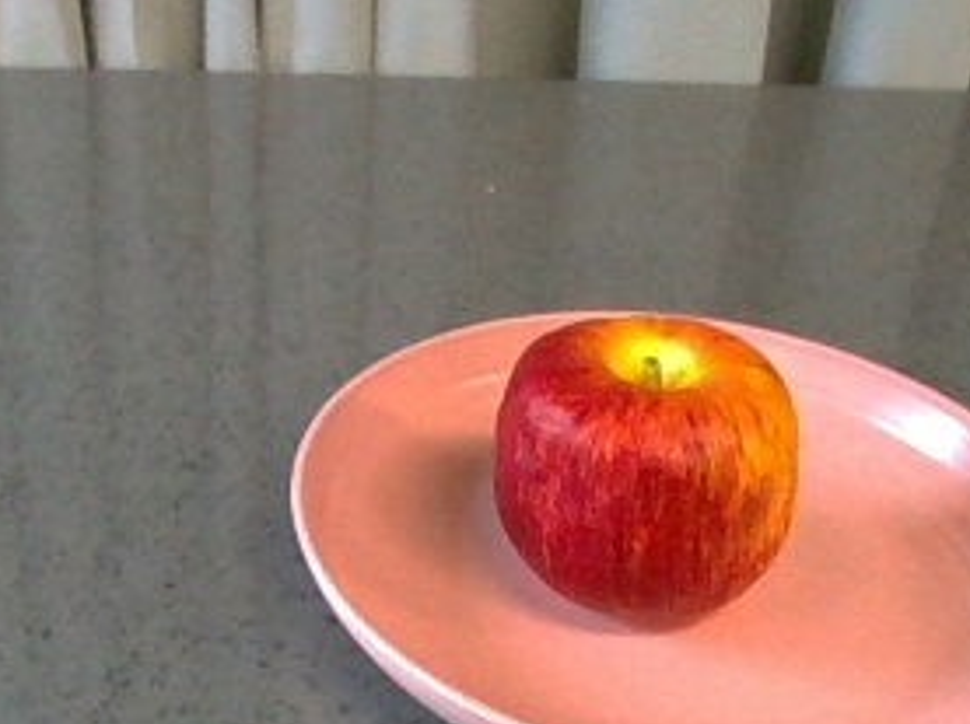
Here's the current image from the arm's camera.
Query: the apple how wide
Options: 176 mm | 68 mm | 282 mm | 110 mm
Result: 68 mm
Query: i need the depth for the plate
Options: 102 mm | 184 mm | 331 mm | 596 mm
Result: 331 mm
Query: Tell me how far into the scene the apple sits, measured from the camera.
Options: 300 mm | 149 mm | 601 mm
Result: 300 mm
